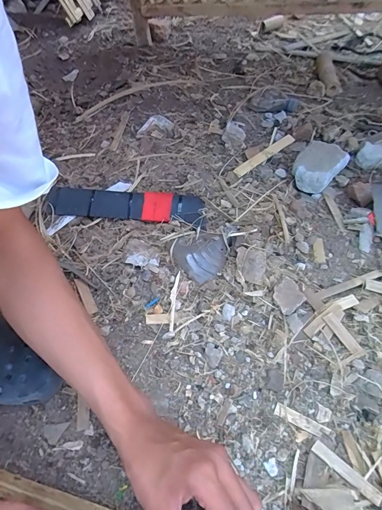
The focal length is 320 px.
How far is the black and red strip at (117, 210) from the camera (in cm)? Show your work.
Endpoints: (46, 198), (202, 212)
Physical size ~ 29.0 cm
Size in the image = sqrt((202 - 46)**2 + (212 - 198)**2) = 157 px
Depth = focal length * physical size / size in the image = 320 * 29.0 / 157 = 59.1 cm
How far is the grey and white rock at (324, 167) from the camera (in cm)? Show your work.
Endpoints: (338, 146), (298, 189)
Physical size ~ 12.0 cm
Size in the image = sqrt((338 - 298)**2 + (189 - 146)**2) = 59 px
Depth = focal length * physical size / size in the image = 320 * 12.0 / 59 = 65.1 cm
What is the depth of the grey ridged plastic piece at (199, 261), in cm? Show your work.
Endpoints: (171, 255), (226, 255)
Physical size ~ 9.0 cm
Size in the image = 226 - 171 = 55 px
Depth = focal length * physical size / size in the image = 320 * 9.0 / 55 = 52.4 cm
